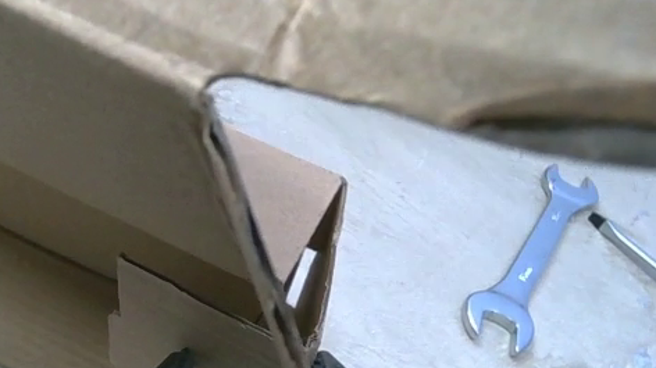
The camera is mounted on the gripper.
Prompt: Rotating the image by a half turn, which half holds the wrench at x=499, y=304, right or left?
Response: left

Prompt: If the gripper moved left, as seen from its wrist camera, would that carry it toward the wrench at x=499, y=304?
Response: no

